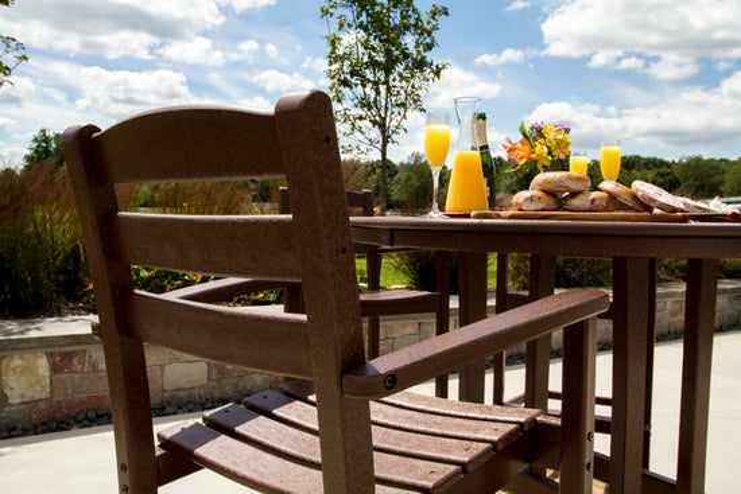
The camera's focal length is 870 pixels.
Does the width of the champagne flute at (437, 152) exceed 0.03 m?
Yep

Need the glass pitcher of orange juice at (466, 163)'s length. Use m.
Best guess, 0.26 m.

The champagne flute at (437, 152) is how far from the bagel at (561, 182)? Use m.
That's roughly 0.42 m.

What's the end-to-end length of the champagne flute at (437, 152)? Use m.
Estimated 0.25 m.

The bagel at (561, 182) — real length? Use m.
That's around 0.11 m.

